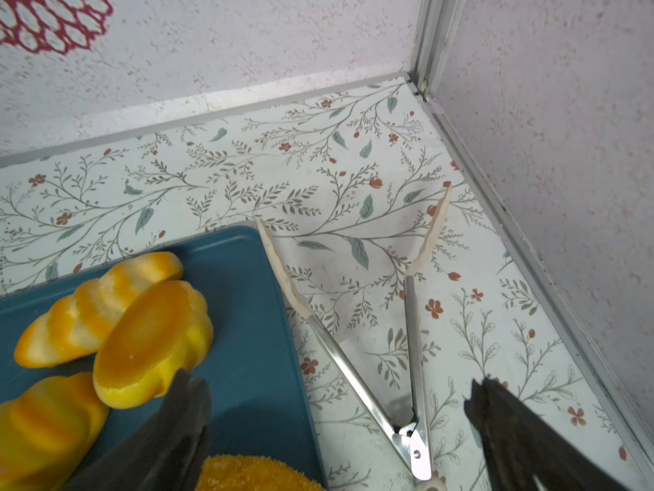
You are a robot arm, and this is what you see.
**Question:** Guess how far point x=281, y=199 is from the lens.
**Answer:** 32.6 cm.

**Question:** For this image, is point x=389, y=149 less than 54 cm away from the camera?
**Answer:** Yes.

**Question:** How far does point x=457, y=341 lie from the point of view of this shot?
**Answer:** 24.7 cm.

**Question:** Of the two, point x=650, y=181 and point x=563, y=333, which is closest to the camera?
**Answer:** Point x=650, y=181.

**Question:** What is the distance between point x=281, y=199 and point x=457, y=341, measured point to point?
**Answer:** 23.3 cm.

